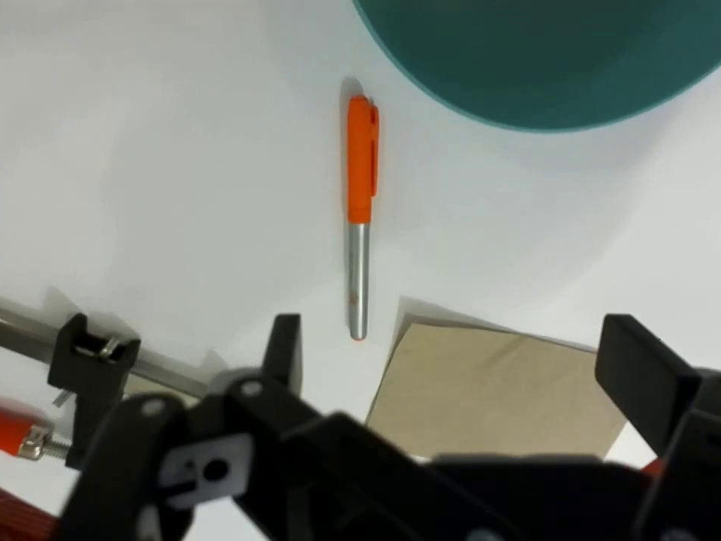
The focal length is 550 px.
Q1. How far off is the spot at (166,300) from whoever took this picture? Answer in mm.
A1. 323

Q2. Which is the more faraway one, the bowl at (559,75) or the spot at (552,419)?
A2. spot at (552,419)

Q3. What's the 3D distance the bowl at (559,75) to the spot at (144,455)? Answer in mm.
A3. 236

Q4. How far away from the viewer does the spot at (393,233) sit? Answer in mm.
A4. 309

